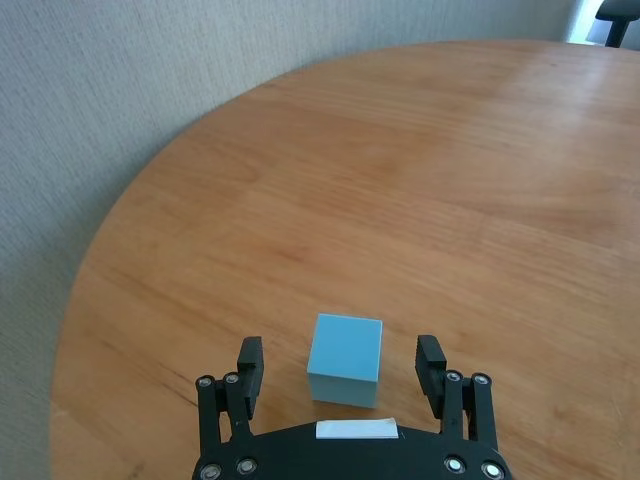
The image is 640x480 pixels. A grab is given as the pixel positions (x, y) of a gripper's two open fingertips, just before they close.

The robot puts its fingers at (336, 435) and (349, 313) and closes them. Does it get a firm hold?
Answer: Yes

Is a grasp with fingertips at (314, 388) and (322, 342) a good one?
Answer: No

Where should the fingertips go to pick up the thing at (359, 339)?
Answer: [[294, 362], [403, 375]]

